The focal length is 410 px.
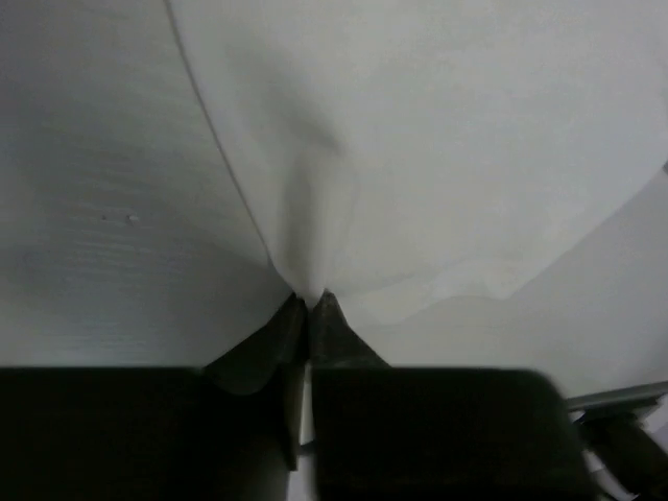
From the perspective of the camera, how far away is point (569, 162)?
155mm

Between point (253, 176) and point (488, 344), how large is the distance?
0.579ft

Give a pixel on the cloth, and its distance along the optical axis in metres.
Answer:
(418,157), 0.128 metres

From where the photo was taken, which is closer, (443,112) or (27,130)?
(27,130)

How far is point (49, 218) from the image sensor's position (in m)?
0.096

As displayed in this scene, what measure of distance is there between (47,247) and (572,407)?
43.3 cm

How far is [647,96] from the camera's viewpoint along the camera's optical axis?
0.146m

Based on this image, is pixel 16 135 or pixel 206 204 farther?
pixel 206 204

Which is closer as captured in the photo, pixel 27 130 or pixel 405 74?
pixel 27 130

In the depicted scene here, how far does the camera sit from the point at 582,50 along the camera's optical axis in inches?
4.85

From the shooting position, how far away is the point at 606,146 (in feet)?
0.512

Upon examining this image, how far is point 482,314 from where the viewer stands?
0.203m

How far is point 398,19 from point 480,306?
0.141 metres

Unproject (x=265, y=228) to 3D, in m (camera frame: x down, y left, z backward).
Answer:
(-0.008, 0.018, -0.123)

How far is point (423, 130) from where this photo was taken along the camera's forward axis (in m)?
0.122

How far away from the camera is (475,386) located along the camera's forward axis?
0.110 ft

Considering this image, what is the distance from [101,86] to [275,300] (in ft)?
0.271

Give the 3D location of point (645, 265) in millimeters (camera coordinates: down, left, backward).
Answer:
(7, -191, -242)
